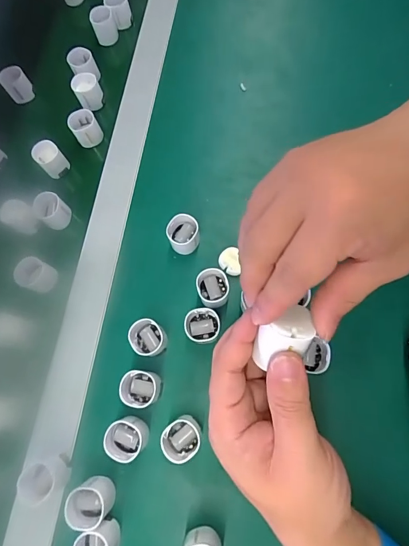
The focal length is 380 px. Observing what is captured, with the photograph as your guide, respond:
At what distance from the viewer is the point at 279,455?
0.711 ft

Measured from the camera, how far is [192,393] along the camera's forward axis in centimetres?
35.6

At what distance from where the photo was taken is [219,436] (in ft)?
0.755

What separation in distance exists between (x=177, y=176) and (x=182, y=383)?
0.700 ft

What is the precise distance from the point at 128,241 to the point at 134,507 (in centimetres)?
23.8

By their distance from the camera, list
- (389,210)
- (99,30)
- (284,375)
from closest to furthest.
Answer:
(389,210), (284,375), (99,30)

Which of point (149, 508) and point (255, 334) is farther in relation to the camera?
point (149, 508)

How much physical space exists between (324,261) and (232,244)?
202 millimetres

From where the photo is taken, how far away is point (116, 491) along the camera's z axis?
13.36 inches

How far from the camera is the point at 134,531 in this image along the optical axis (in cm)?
33.1

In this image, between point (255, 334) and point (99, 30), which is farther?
point (99, 30)

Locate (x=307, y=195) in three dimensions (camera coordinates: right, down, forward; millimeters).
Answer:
(48, -37, 179)

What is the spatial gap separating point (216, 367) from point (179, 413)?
0.431 ft

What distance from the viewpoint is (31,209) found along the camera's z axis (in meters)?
0.382

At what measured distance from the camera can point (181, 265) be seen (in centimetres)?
38.1

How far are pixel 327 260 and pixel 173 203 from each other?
0.246 meters

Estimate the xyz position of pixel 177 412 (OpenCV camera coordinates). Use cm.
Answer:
(-2.4, 12.2, 34.9)

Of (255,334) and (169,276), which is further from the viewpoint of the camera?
(169,276)

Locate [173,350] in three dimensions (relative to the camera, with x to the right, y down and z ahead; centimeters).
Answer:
(-3.0, 7.1, 36.3)

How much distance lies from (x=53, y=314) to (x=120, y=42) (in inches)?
32.18

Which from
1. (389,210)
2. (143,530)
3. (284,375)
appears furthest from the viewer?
(143,530)

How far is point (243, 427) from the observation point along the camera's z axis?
0.233m

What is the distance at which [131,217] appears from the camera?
0.396 metres
